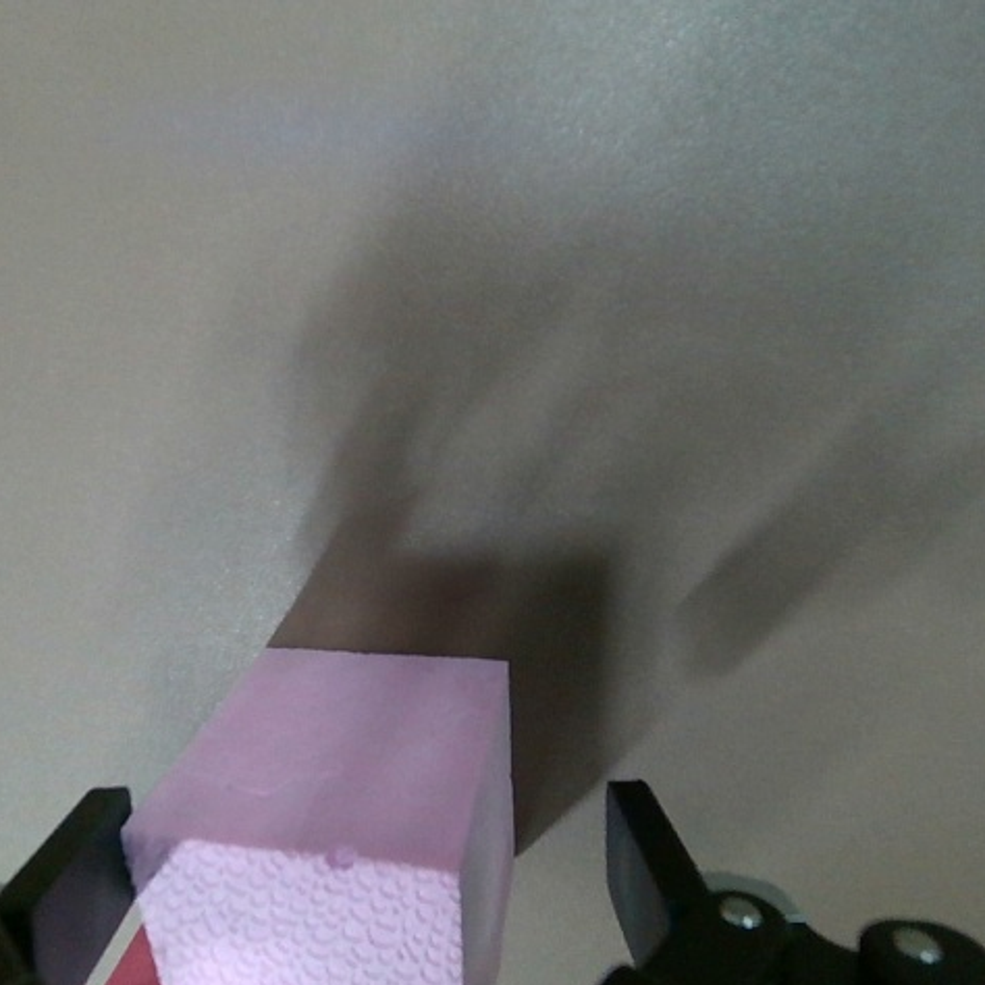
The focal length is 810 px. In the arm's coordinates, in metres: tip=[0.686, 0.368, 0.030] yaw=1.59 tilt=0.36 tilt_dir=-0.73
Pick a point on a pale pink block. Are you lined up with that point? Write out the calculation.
Pale pink block: pixel (321, 850)
Going straight down, the gripper lands at: (371, 794)
Gap right in the picture ≈ 0.001 m
Gap up in the picture ≈ 0.014 m, after correcting for the viewing angle (in raw pixels, the point is below the landing spot)
Picture right, in the arm's axes = (cos(yaw), sin(yaw)) = (cos(1.59), sin(1.59)) = (-0.019, 1.000)
Picture up, in the arm's axes = (-sin(yaw), cos(yaw)) = (-1.000, -0.019)
Move = gap right × picture right + gap up × picture up = 0.001 × (-0.019, 1.000) + 0.014 × (-1.000, -0.019) = (-0.014, 0.001) m
Goal = tip + move = (0.686, 0.368) + (-0.014, 0.001) = (0.672, 0.369) m
Distance to move = √((-0.014)² + 0.001²) = 0.014 m
Lined up (within 0.02 m)? 0.014 < 0.02, so yes
